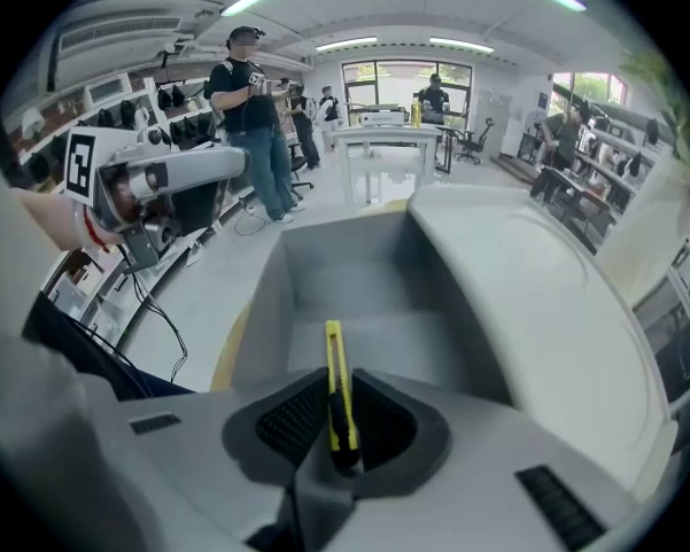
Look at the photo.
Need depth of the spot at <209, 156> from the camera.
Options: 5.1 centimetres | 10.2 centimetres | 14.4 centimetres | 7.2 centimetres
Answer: 10.2 centimetres
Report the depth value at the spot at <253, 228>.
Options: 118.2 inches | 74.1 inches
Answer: 74.1 inches
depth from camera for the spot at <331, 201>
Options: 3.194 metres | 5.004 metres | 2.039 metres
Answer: 2.039 metres
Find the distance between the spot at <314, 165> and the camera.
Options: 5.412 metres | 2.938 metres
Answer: 2.938 metres
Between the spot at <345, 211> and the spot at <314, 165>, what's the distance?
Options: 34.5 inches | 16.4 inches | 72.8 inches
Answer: 72.8 inches
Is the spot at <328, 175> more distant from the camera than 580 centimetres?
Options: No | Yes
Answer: No
